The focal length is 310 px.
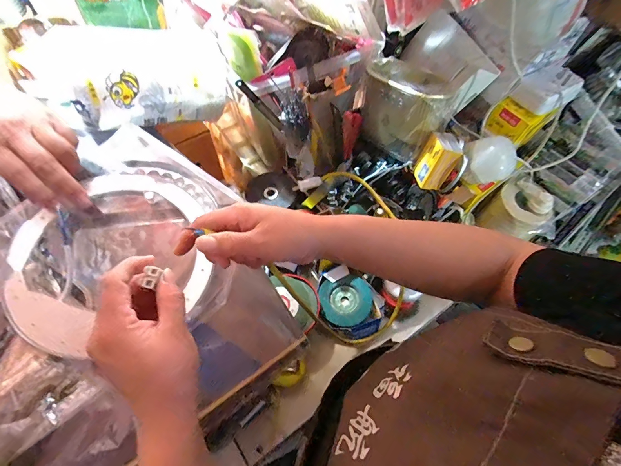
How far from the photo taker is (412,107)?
519mm

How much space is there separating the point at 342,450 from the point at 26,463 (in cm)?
27.8

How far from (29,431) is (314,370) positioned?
38.9 cm

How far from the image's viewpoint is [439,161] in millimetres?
523

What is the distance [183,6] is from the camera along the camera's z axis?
1.941 feet

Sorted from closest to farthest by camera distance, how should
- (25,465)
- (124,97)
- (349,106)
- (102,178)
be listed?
(25,465)
(102,178)
(124,97)
(349,106)

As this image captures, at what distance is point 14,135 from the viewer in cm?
33.2

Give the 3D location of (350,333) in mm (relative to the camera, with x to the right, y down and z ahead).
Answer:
(72, 181, 562)

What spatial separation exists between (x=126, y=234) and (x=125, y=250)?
2.0cm

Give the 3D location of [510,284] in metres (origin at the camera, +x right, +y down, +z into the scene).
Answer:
(0.201, 0.052, 0.314)

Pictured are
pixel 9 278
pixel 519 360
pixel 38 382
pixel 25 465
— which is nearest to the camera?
pixel 519 360

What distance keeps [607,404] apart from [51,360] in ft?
1.481

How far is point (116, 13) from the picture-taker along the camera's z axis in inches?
18.30

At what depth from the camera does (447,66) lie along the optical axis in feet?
1.964

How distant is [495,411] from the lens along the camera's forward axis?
0.199 metres

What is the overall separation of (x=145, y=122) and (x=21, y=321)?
29.7cm

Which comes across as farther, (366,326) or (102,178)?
(366,326)

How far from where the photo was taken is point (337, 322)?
566mm

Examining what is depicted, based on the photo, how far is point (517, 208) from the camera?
1.977 feet

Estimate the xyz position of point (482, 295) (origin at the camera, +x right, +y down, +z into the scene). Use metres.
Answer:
(0.181, 0.066, 0.329)

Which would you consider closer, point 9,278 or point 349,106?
point 9,278

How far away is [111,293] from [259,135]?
45.7cm
